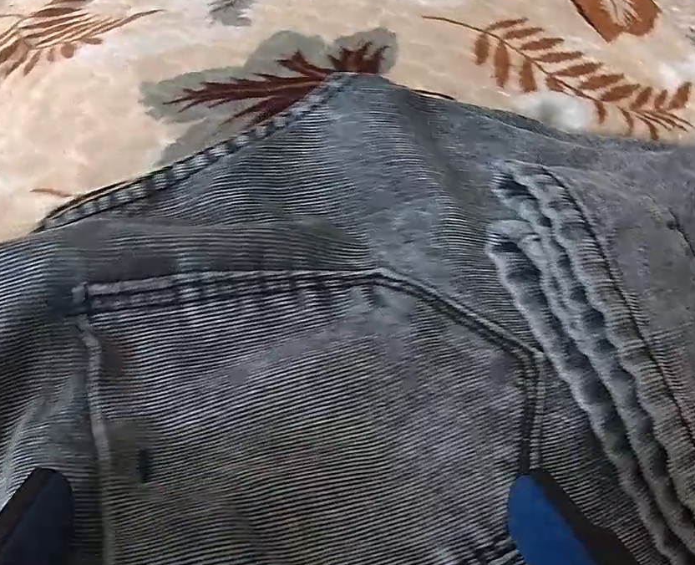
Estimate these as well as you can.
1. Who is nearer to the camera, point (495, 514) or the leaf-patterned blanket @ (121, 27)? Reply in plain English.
The closer one is point (495, 514).
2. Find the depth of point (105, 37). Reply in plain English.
The camera is 30.7 centimeters from point (105, 37).
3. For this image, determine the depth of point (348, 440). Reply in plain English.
12.9 centimeters or so.
